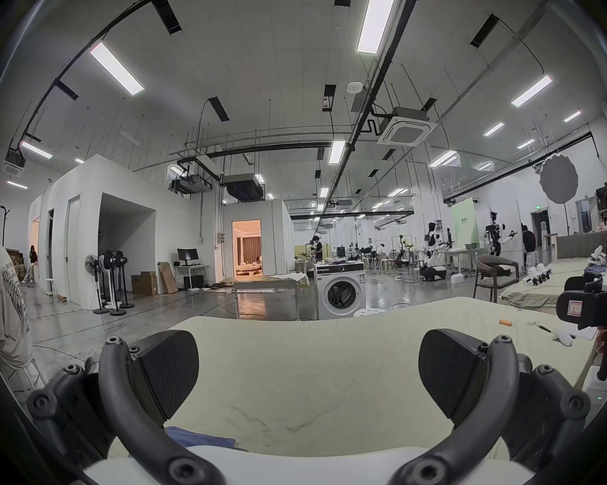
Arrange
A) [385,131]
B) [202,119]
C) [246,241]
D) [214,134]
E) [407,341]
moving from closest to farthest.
[407,341] → [385,131] → [202,119] → [214,134] → [246,241]

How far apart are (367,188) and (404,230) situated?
2699mm

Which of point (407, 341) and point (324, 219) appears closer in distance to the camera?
point (407, 341)

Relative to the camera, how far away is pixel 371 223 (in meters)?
8.592

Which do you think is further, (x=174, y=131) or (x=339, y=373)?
(x=174, y=131)

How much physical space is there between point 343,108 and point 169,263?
23.378 ft

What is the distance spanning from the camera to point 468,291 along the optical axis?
2.892 meters

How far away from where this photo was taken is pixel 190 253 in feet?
18.682

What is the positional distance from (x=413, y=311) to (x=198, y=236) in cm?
710.4

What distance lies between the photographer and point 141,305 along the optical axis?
327.0 centimetres

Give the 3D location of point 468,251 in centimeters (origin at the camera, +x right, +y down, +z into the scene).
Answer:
(428.2, 28.6, 400.0)

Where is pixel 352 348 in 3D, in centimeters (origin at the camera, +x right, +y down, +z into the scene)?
(21.0, 46.8, 78.1)

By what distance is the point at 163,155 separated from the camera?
6526 mm

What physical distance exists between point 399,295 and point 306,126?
5979mm

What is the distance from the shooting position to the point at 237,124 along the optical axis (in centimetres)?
572.9

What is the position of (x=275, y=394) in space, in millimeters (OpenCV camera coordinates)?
(-86, 466, 490)

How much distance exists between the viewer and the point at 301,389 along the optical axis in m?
0.518

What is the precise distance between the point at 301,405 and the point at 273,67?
567.5cm

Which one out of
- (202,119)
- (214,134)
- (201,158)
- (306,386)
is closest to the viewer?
(306,386)

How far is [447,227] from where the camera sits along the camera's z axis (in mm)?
6527

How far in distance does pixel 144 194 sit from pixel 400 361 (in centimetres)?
605.0

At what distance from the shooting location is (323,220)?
8.642 meters

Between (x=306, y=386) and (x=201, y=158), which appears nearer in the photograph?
(x=306, y=386)
